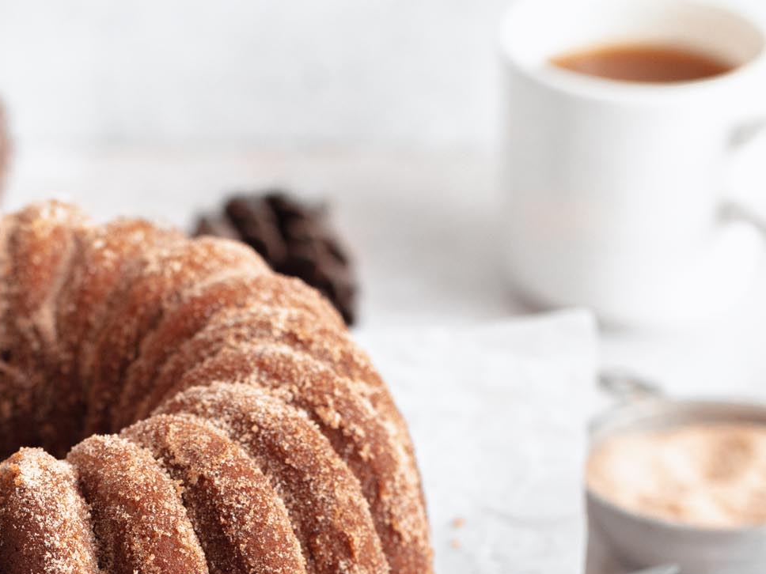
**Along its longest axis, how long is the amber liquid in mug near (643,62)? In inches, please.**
2.7

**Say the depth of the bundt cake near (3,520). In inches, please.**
32.9

